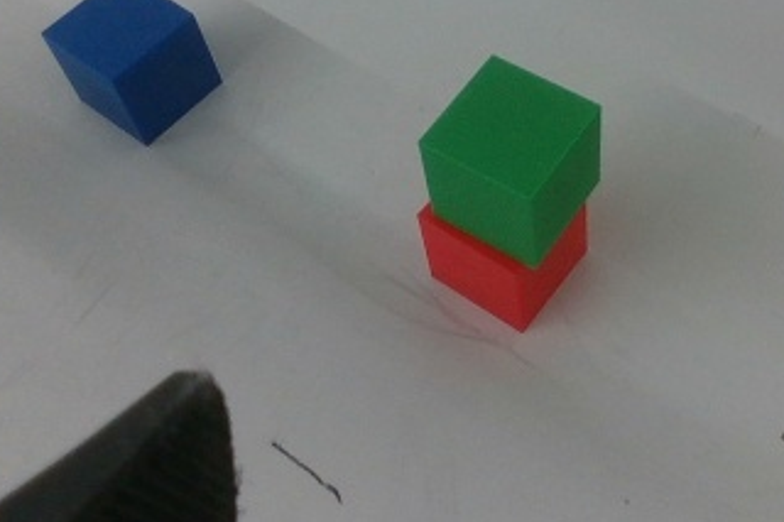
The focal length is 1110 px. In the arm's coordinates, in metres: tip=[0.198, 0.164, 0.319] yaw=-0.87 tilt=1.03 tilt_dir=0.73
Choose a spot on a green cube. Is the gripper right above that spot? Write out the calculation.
Green cube: at (510, 153)
Where the gripper would land: below the image
Gap right in the image ≈ -0.019 m
Gap up in the image ≈ 0.203 m
Image right, in the arm's axes = (cos(yaw), sin(yaw)) = (cos(-0.87), sin(-0.87)) = (0.645, -0.764)
Image up, in the arm's axes = (-sin(yaw), cos(yaw)) = (0.764, 0.645)
Move = gap right × image right + gap up × image up = -0.019 × (0.645, -0.764) + 0.203 × (0.764, 0.645) = (0.143, 0.145) m
Target = tip + move = (0.198, 0.164) + (0.143, 0.145) = (0.341, 0.309) m
Distance to move = √(0.143² + 0.145²) = 0.204 m
Lined up (within 0.02 m)? 0.204 ≥ 0.02, so no
